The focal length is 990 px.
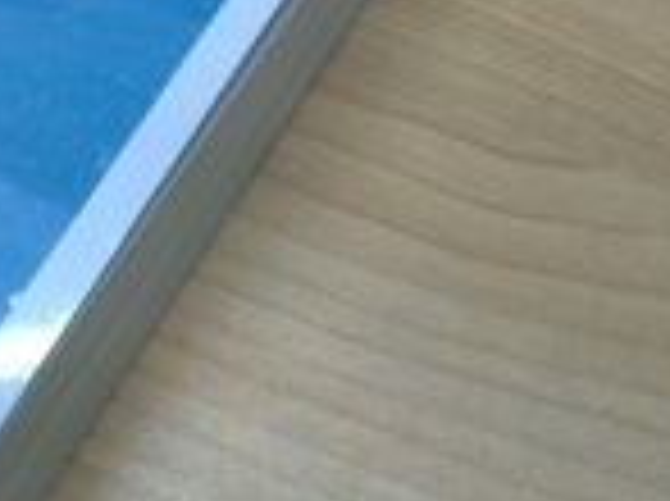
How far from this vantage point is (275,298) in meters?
0.138

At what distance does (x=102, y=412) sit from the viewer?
128 mm

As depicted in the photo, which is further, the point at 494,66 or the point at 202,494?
the point at 494,66

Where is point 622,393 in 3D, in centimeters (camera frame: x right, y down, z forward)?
(3.8, 1.9, 13.0)

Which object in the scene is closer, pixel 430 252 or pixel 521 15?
pixel 430 252

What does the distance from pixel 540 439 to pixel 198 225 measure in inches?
2.13

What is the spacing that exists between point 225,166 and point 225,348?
0.083ft

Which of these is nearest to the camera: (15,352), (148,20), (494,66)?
(15,352)

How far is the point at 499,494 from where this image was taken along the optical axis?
123mm

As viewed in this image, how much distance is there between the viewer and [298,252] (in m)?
0.142

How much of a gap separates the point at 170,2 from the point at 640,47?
74mm

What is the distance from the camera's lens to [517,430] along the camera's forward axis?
12.7 centimetres

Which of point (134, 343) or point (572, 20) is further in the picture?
point (572, 20)

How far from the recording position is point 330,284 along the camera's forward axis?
0.456 ft

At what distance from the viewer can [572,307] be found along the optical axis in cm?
13.7

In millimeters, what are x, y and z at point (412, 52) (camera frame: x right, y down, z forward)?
(12, -31, 162)

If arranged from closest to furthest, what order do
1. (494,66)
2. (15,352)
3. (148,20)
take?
(15,352), (148,20), (494,66)

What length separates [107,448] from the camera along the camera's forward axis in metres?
0.126

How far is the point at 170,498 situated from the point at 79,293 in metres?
0.029

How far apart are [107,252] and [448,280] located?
4.8 centimetres

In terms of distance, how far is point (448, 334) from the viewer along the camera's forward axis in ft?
0.442

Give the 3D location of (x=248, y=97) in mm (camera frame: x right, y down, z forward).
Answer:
(-12, -20, 137)

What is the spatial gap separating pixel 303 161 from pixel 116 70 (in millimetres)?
31
